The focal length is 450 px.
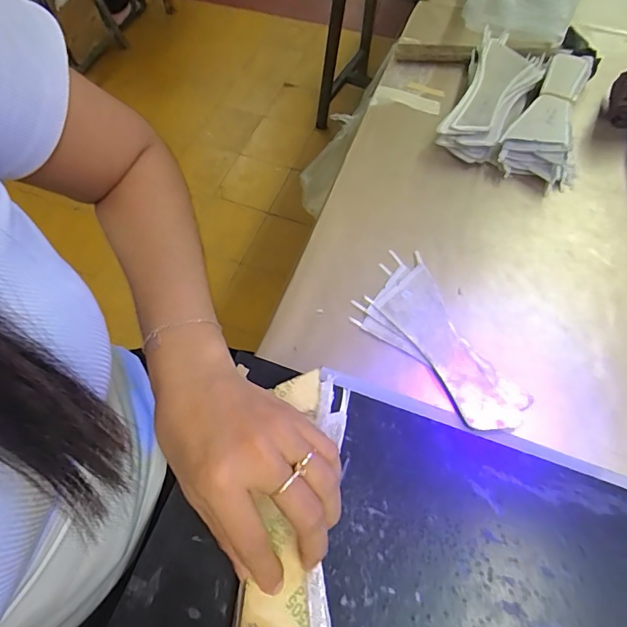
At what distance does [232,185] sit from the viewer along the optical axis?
1436mm

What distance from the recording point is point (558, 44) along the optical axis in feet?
1.876

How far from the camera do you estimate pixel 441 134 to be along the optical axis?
48.8 centimetres

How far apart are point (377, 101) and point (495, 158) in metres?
0.165

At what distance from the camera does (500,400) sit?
0.376 meters

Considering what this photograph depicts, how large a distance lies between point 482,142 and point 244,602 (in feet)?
1.539

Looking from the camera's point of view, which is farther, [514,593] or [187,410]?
[514,593]

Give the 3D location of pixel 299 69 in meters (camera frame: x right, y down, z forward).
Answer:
(-0.053, -0.917, 1.632)

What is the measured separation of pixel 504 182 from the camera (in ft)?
1.600

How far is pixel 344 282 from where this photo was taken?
1.432 feet

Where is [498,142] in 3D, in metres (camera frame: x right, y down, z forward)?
(0.201, -0.186, 0.478)

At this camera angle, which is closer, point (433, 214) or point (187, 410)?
point (187, 410)

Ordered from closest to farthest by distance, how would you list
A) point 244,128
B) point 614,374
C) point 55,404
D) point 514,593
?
point 55,404 → point 514,593 → point 614,374 → point 244,128

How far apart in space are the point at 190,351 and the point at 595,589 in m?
0.290

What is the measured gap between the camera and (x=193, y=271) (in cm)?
31.2

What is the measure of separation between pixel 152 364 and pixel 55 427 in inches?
3.61

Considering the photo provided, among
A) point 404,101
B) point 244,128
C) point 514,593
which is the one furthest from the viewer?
point 244,128

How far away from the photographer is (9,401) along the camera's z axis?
0.174 metres

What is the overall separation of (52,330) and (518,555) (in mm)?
303

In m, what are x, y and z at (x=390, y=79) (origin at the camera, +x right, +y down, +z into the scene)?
(0.100, -0.303, 0.565)

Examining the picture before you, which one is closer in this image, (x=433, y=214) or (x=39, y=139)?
(x=39, y=139)

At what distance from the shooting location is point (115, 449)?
0.687 feet

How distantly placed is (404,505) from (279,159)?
1334 millimetres
